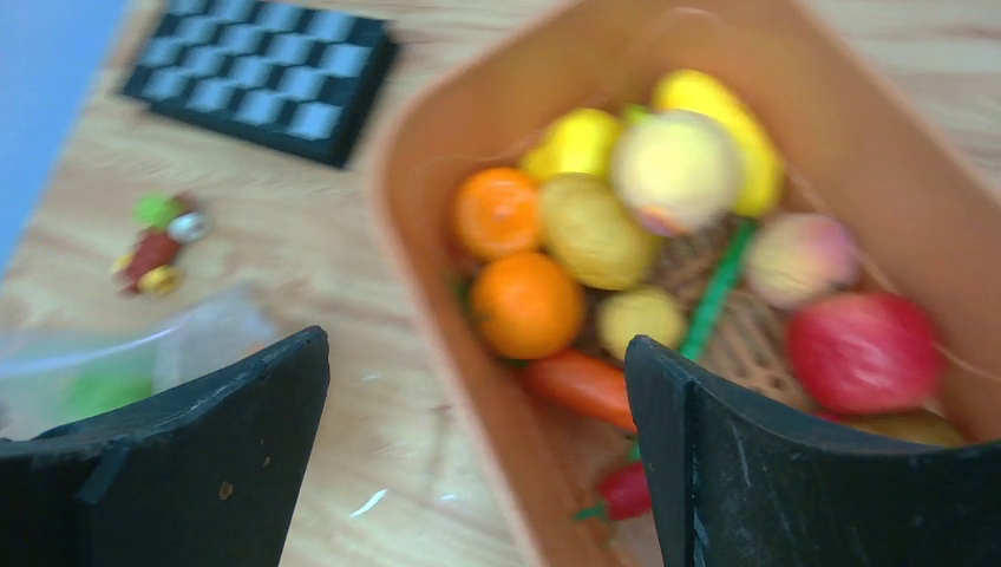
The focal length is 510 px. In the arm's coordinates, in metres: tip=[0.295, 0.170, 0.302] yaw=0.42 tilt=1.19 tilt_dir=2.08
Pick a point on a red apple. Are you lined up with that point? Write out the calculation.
Red apple: at (867, 360)
Spot straight below the gripper: (564, 397)
Error right in the picture ≈ 0.177 m
Error up in the picture ≈ 0.013 m
Picture right, in the arm's axes = (cos(yaw), sin(yaw)) = (cos(0.42), sin(0.42)) = (0.913, 0.408)
Picture up, in the arm's axes = (-sin(yaw), cos(yaw)) = (-0.408, 0.913)
Move = error right × picture right + error up × picture up = 0.177 × (0.913, 0.408) + 0.013 × (-0.408, 0.913) = (0.156, 0.084) m
New position = tip + move = (0.295, 0.170) + (0.156, 0.084) = (0.451, 0.254) m
Distance to move = √(0.156² + 0.084²) = 0.177 m
Lined up (within 0.02 m)? 0.177 ≥ 0.02, so no
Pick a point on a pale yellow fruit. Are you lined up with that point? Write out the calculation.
Pale yellow fruit: at (641, 312)
Spot straight below the gripper: (564, 397)
Error right in the picture ≈ 0.055 m
Error up in the picture ≈ 0.053 m
Picture right, in the arm's axes = (cos(yaw), sin(yaw)) = (cos(0.42), sin(0.42)) = (0.913, 0.408)
Picture up, in the arm's axes = (-sin(yaw), cos(yaw)) = (-0.408, 0.913)
Move = error right × picture right + error up × picture up = 0.055 × (0.913, 0.408) + 0.053 × (-0.408, 0.913) = (0.029, 0.071) m
New position = tip + move = (0.295, 0.170) + (0.029, 0.071) = (0.324, 0.241) m
Distance to move = √(0.029² + 0.071²) = 0.077 m
Lined up (within 0.02 m)? 0.077 ≥ 0.02, so no
